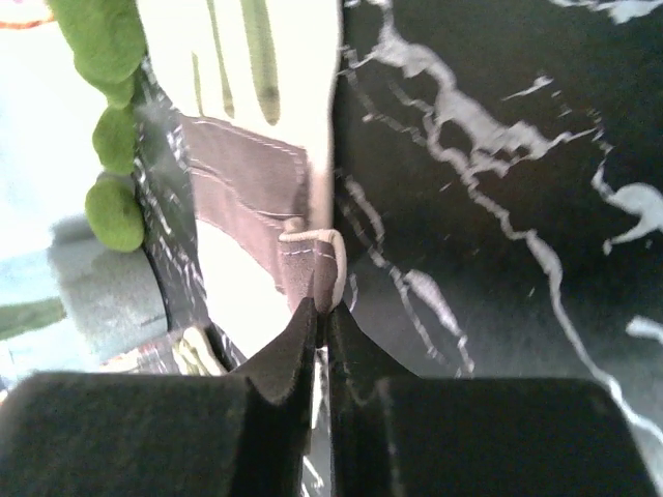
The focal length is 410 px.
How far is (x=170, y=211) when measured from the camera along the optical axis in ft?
1.165

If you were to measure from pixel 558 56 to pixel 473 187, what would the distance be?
0.125 ft

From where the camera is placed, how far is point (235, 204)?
0.221 metres

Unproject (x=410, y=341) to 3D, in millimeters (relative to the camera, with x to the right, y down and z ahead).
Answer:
(30, 34, 158)

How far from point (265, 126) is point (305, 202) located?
1.53 inches

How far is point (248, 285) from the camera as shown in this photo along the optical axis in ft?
0.807

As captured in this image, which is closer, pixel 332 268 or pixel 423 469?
pixel 423 469

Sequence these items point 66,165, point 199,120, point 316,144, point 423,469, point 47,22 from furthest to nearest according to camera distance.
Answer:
point 66,165
point 47,22
point 199,120
point 316,144
point 423,469

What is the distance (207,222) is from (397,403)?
0.249 meters

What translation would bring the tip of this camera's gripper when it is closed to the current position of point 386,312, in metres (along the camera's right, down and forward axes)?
(0.025, 0.004, 0.015)

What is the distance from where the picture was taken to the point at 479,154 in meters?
0.112

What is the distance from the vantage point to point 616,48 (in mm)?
81

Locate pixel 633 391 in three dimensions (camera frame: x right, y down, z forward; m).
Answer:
(0.074, 0.034, 0.099)

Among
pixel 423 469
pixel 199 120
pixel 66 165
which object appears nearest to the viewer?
pixel 423 469

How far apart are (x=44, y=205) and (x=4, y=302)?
0.348 feet

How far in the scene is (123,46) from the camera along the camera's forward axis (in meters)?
0.256

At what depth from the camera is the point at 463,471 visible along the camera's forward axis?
0.029 meters

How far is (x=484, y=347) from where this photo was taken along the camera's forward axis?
131 mm

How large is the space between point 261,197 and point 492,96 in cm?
12.0

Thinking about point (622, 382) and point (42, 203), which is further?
point (42, 203)

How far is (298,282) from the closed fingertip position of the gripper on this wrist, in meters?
0.036

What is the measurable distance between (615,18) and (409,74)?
54 mm

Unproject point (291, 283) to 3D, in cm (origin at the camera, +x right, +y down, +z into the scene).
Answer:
(-1.9, 1.4, 19.0)

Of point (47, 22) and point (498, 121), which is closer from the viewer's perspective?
point (498, 121)

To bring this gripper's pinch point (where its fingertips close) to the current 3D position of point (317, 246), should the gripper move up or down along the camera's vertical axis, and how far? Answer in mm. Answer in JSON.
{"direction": "up", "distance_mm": 22}

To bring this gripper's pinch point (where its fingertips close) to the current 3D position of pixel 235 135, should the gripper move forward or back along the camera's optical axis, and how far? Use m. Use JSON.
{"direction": "forward", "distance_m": 0.050}

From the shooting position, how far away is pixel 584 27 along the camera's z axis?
3.32 inches
